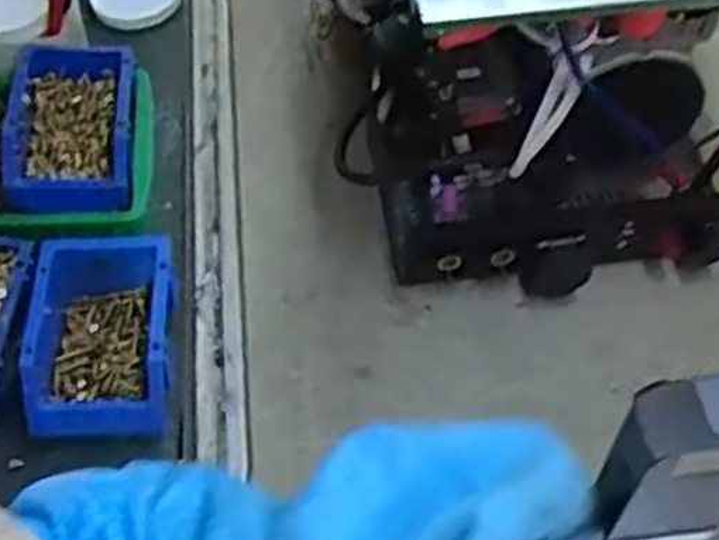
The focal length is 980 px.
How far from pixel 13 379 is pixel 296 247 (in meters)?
0.289

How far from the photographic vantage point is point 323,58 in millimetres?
1074

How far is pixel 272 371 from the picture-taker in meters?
0.839

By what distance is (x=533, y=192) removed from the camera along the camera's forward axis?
809 mm

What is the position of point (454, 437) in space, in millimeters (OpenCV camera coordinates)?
(31, 54, 320)

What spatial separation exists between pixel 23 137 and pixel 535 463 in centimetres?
65.1

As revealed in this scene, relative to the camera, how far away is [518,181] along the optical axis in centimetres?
80.3

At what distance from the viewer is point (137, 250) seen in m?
0.794

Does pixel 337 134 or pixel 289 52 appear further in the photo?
pixel 289 52

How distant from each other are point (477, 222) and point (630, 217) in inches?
5.21

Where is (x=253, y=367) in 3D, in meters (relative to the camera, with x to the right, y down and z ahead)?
(-0.092, 0.083, 0.837)

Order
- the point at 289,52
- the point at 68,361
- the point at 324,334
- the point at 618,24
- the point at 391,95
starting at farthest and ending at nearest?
the point at 289,52
the point at 391,95
the point at 324,334
the point at 68,361
the point at 618,24

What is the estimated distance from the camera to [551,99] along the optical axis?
29.80 inches

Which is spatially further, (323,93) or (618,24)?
(323,93)

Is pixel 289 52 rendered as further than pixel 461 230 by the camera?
Yes

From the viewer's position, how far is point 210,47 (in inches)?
41.96

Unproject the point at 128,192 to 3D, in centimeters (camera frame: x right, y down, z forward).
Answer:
(-19.5, -6.6, 81.6)

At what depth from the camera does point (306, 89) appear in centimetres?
105.0

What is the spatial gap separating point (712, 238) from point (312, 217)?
352 millimetres

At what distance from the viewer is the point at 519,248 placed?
2.769 ft

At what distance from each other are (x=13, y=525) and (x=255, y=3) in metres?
0.927

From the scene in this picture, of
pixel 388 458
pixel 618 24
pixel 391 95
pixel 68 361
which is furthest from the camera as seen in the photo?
pixel 391 95

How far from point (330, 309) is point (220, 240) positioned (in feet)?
0.451
